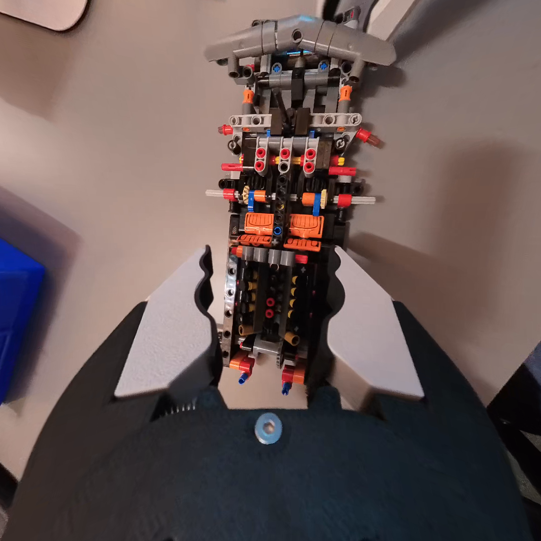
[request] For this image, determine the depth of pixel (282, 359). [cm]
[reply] 16.4 cm
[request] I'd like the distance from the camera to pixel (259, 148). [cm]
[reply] 14.6 cm
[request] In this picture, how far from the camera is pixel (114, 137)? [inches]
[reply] 8.2 in
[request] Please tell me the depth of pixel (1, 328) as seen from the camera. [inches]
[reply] 8.2 in
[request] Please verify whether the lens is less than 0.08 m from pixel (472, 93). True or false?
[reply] False
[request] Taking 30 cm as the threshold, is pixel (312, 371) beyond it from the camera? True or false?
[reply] False
